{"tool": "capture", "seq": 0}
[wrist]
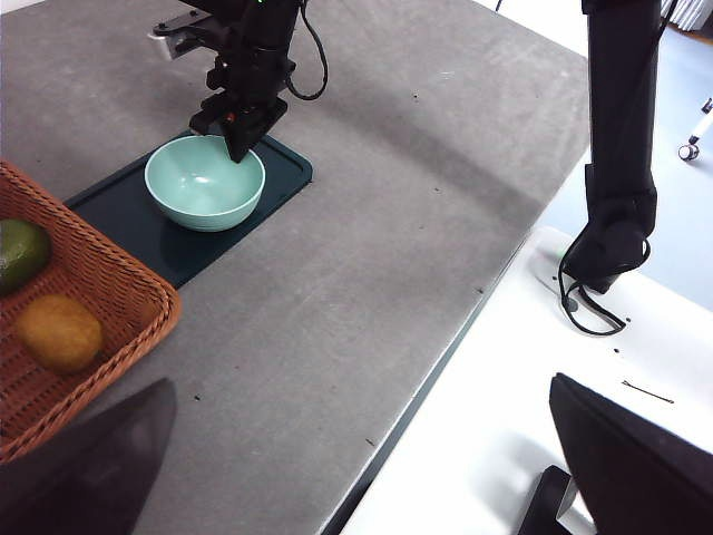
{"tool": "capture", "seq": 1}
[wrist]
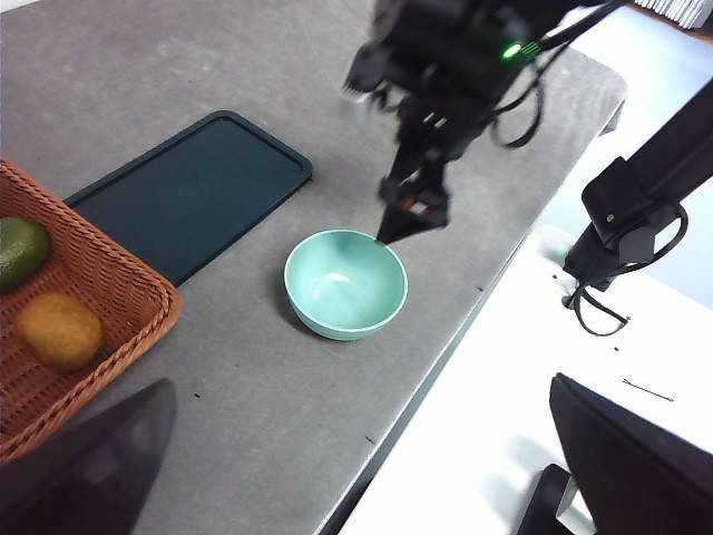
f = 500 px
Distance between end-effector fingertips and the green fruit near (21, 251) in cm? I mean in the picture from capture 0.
44.4 cm
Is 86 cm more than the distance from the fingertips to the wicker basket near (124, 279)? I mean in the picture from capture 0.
yep
